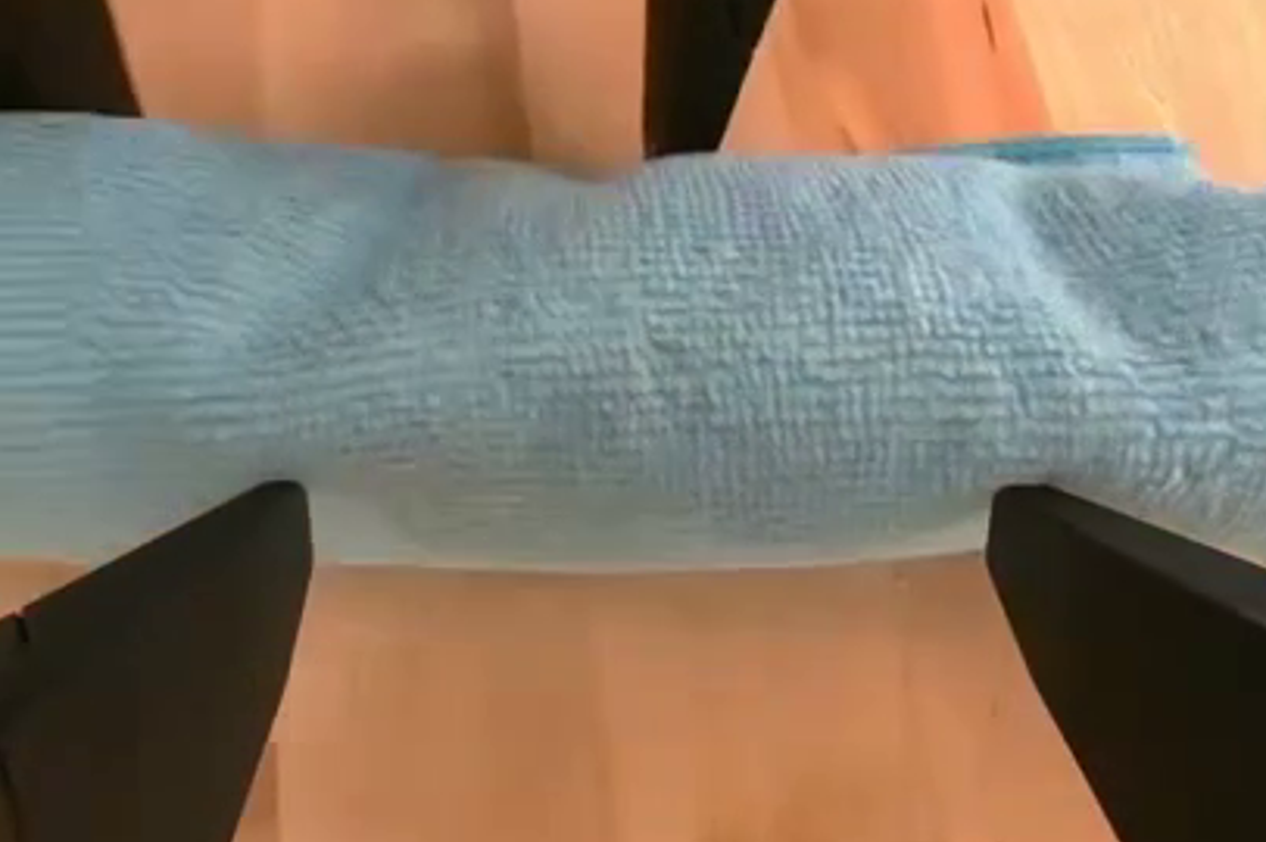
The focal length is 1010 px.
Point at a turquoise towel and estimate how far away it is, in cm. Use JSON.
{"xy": [731, 360], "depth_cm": 10.8}
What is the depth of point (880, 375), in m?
0.107
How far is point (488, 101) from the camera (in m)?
0.187
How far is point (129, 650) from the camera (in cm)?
6.9
